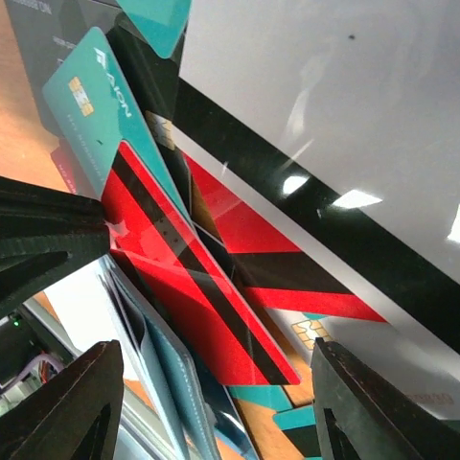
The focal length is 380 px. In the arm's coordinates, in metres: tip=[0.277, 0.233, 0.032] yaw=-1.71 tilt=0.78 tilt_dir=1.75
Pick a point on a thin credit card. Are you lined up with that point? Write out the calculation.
Thin credit card: at (208, 309)
Going straight down, the gripper lands at: (258, 322)
Offset right in the image: about -0.020 m
Offset up in the image: about -0.011 m, ignoring height (the point only appears above the landing spot because of the viewpoint)
Image right, in the arm's axes = (cos(yaw), sin(yaw)) = (cos(-1.71), sin(-1.71)) = (-0.139, -0.990)
Image up, in the arm's axes = (-sin(yaw), cos(yaw)) = (0.990, -0.139)
Move = offset right * image right + offset up * image up = -0.020 * (-0.139, -0.990) + (-0.011) * (0.990, -0.139) = (-0.008, 0.021) m
New position = tip + move = (0.277, 0.233) + (-0.008, 0.021) = (0.269, 0.254) m
Distance to move = sqrt((-0.008)^2 + 0.021^2) = 0.022 m
Lined up (within 0.02 m)? 0.022 >= 0.02, so no
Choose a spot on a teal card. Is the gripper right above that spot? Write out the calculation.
Teal card: at (88, 95)
Going straight down, the gripper lands at: (258, 322)
Offset right in the image: about -0.065 m
Offset up in the image: about 0.048 m
Image right, in the arm's axes = (cos(yaw), sin(yaw)) = (cos(-1.71), sin(-1.71)) = (-0.139, -0.990)
Image up, in the arm's axes = (-sin(yaw), cos(yaw)) = (0.990, -0.139)
Move = offset right * image right + offset up * image up = -0.065 * (-0.139, -0.990) + 0.048 * (0.990, -0.139) = (0.057, 0.058) m
New position = tip + move = (0.277, 0.233) + (0.057, 0.058) = (0.334, 0.291) m
Distance to move = sqrt(0.057^2 + 0.058^2) = 0.081 m
Lined up (within 0.02 m)? 0.081 >= 0.02, so no
